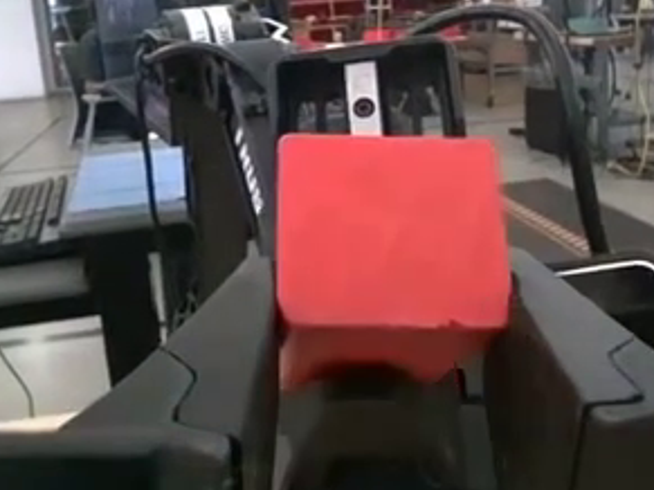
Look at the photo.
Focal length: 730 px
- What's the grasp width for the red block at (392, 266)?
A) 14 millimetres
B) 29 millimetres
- B) 29 millimetres
